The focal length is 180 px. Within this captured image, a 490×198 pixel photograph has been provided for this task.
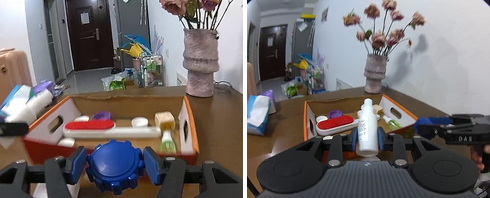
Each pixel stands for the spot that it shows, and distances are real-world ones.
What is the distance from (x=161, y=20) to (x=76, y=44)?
10.513 feet

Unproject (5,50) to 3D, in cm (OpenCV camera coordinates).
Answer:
(-49.1, -21.5, 62.6)

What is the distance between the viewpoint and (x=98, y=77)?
409.9 centimetres

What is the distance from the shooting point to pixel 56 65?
394.5 centimetres

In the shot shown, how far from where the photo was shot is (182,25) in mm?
1310

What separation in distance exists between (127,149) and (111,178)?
1.07 inches

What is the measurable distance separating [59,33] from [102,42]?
121.6 centimetres

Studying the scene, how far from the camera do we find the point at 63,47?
13.700ft

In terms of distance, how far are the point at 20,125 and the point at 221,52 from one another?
0.871 metres

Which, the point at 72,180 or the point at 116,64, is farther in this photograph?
the point at 116,64

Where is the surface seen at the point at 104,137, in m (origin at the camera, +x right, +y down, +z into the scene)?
(-0.038, 0.088, 0.399)

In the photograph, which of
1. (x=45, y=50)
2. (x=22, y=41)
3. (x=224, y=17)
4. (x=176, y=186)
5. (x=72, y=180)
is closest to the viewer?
(x=176, y=186)

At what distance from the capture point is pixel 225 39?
0.690 meters

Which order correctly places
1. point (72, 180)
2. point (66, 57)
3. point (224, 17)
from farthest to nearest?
1. point (66, 57)
2. point (224, 17)
3. point (72, 180)

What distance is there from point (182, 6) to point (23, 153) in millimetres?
539

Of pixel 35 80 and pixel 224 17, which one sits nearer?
pixel 224 17

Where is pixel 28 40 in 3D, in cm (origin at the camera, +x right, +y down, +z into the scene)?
(-149.2, -96.6, 251.0)

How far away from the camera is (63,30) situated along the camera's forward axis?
4.206m

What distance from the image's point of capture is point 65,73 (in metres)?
4.314

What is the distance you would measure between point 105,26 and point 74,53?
1.124 m

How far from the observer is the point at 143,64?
2160mm

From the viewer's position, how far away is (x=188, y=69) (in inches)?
23.28

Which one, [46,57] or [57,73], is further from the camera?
[57,73]
